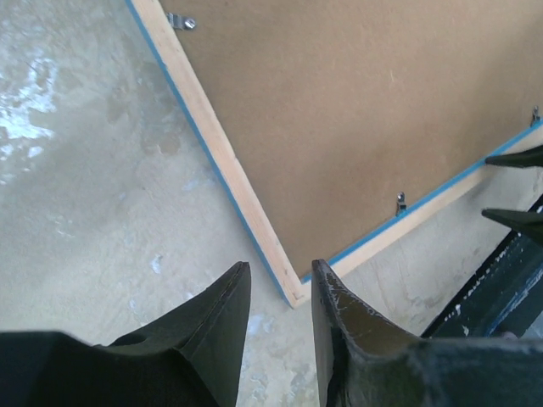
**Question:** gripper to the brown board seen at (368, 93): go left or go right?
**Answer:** Should be right.

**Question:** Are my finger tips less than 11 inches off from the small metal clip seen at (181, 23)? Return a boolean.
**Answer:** True

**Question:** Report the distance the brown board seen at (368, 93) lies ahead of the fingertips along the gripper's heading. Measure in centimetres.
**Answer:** 17.9 centimetres or so.

